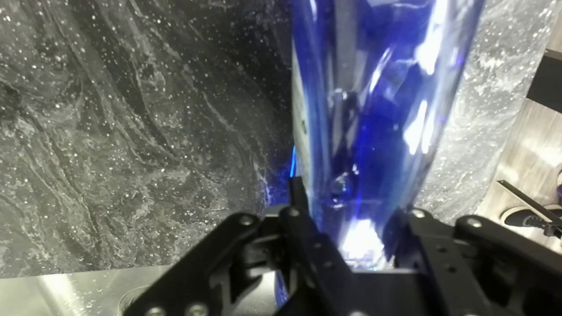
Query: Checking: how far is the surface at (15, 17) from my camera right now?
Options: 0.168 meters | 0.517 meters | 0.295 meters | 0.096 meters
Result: 0.168 meters
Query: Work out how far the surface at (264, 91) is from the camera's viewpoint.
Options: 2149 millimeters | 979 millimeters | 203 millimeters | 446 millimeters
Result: 203 millimeters
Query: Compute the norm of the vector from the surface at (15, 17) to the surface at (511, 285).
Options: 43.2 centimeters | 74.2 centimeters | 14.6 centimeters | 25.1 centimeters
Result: 25.1 centimeters
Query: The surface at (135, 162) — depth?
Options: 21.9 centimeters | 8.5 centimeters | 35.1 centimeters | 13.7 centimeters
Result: 21.9 centimeters
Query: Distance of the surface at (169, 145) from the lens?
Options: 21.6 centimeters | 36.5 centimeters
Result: 21.6 centimeters
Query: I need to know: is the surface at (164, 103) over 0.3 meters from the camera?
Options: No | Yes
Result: No
